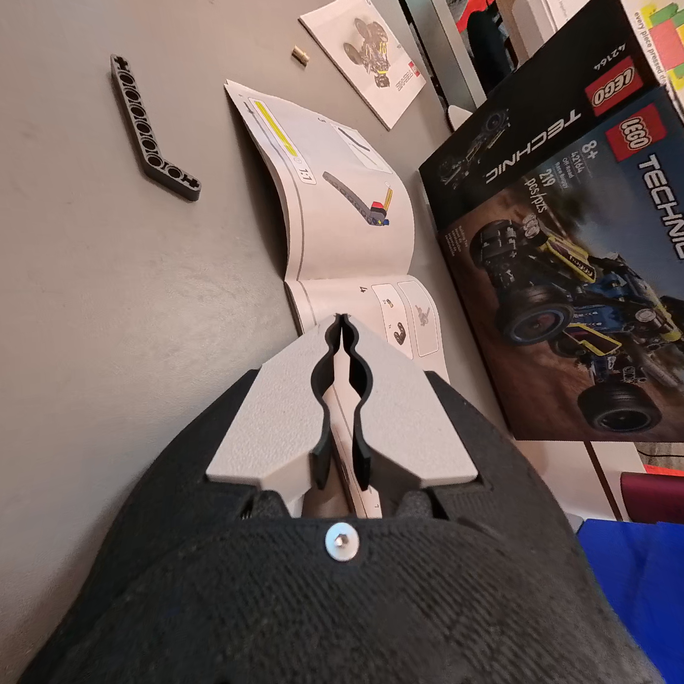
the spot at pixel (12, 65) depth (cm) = 11.1
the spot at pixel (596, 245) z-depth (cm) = 17.7
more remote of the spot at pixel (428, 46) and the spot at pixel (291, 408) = spot at pixel (428, 46)
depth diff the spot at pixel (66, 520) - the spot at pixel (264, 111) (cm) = -8.2
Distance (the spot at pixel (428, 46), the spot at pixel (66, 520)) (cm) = 55.2
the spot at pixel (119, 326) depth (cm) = 10.9
